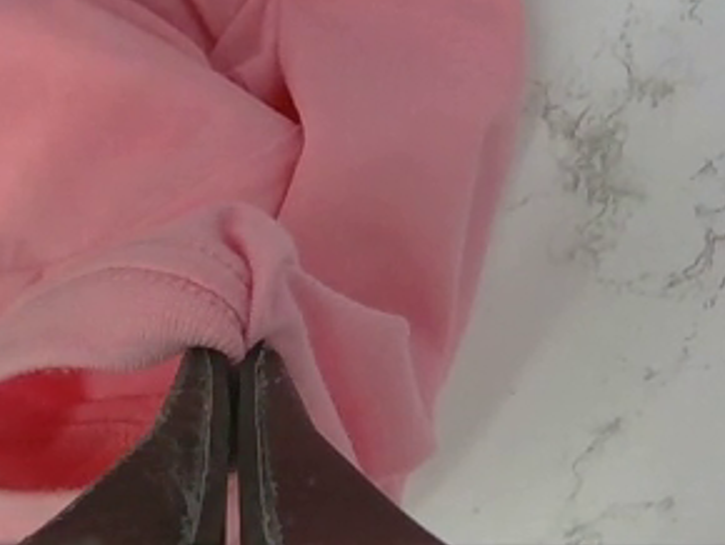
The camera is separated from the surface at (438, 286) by twenty-five centimetres.
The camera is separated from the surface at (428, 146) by twenty-four centimetres.
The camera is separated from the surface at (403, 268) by twenty-four centimetres.
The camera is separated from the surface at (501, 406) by thirty-one centimetres.
